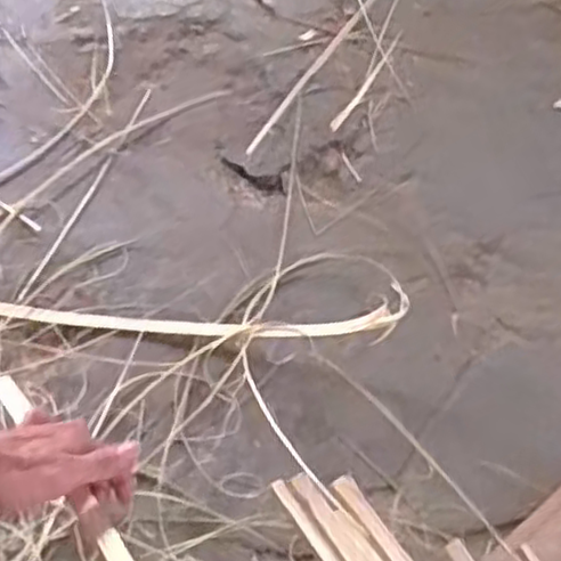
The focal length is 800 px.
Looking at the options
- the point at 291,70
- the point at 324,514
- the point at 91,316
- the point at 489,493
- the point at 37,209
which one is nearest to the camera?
the point at 324,514

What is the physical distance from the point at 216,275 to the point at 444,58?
18.88 inches

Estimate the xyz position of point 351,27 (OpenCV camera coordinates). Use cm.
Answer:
(9.8, -34.6, 109.3)

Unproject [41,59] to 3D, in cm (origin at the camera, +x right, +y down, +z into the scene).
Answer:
(-29.8, -27.6, 100.8)

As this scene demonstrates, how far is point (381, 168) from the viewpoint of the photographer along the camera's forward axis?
92.5 cm

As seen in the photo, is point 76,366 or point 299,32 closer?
point 76,366

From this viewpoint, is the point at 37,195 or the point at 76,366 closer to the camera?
the point at 76,366

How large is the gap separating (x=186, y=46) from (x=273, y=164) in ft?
0.820

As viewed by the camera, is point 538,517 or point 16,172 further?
point 16,172

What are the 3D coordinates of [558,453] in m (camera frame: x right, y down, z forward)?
(0.248, 0.154, 0.709)

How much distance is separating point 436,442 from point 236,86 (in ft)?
1.701

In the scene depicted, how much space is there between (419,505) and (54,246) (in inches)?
17.15

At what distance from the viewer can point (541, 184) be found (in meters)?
0.909

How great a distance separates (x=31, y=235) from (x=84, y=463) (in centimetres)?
37.3

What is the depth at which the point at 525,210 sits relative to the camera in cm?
88.4

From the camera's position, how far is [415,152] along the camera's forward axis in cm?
94.2

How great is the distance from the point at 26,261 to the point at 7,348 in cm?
10.6

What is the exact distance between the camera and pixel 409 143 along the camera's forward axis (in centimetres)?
95.1

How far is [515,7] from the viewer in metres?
1.150

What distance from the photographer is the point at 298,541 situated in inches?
25.16

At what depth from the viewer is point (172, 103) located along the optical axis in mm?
977

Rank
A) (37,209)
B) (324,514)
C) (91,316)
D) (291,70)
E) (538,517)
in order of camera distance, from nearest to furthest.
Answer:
(324,514), (538,517), (91,316), (37,209), (291,70)

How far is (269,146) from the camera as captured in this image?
3.051 ft
